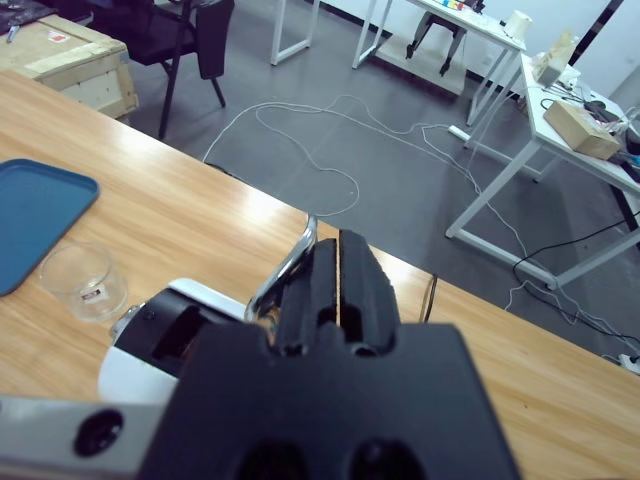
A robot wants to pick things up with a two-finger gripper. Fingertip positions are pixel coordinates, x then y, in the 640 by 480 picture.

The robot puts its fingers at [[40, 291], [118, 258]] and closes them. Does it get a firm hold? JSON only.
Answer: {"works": true}

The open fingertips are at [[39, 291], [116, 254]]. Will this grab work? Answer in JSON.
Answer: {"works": true}

